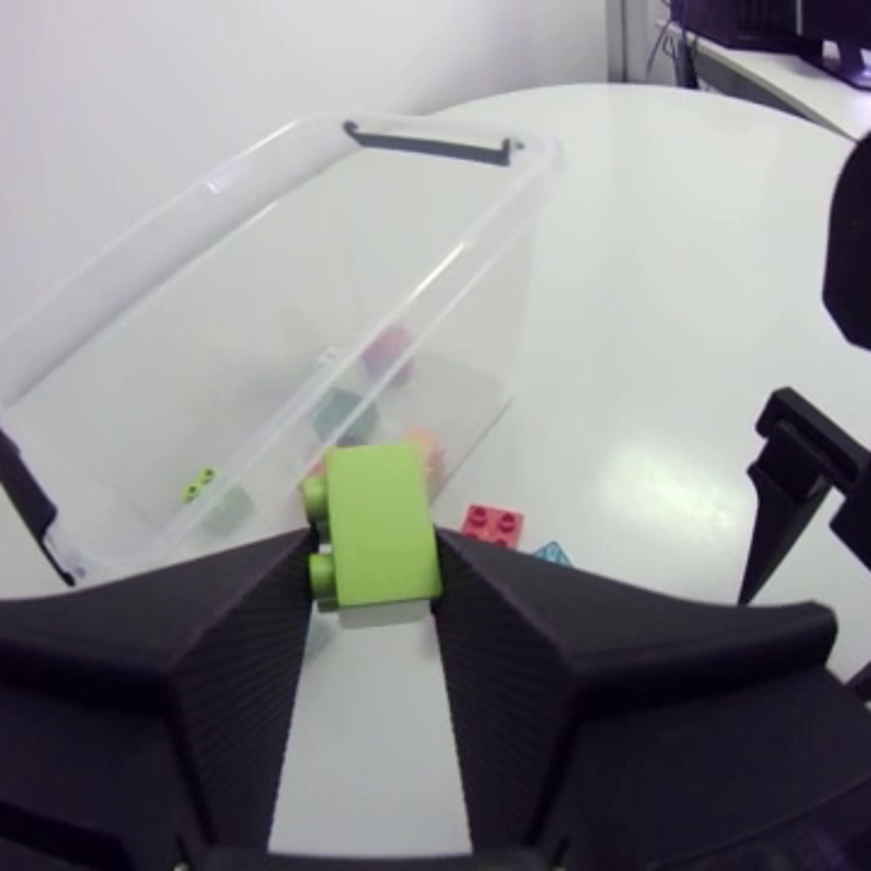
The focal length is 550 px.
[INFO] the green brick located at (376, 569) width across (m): 0.02
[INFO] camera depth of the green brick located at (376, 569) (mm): 95
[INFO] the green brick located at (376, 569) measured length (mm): 29
